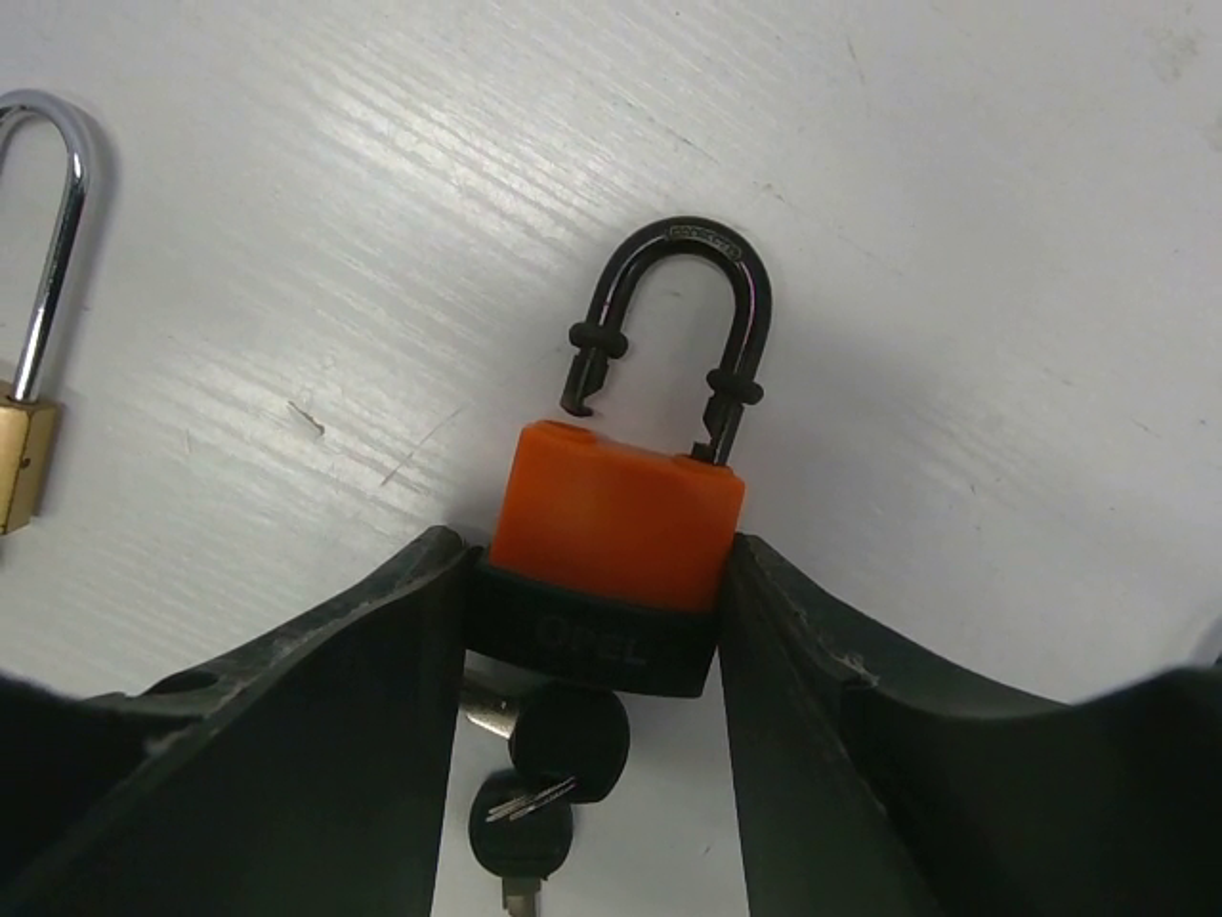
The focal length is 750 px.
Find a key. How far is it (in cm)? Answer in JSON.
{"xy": [524, 849], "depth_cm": 15.9}
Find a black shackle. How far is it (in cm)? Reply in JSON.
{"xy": [600, 342], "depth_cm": 14.1}
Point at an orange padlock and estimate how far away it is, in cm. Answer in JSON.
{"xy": [604, 562], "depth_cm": 13.1}
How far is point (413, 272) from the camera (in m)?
0.140
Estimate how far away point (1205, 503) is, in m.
0.153
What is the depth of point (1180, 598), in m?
0.157
